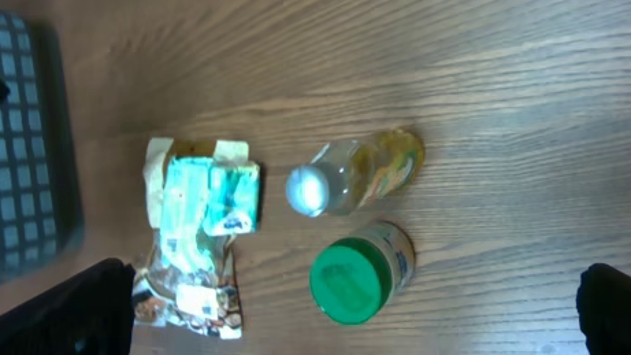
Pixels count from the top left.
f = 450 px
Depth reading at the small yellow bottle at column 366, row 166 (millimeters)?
303 millimeters.
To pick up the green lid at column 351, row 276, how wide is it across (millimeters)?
69 millimeters.
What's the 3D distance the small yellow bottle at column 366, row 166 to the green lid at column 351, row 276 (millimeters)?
105 millimeters.
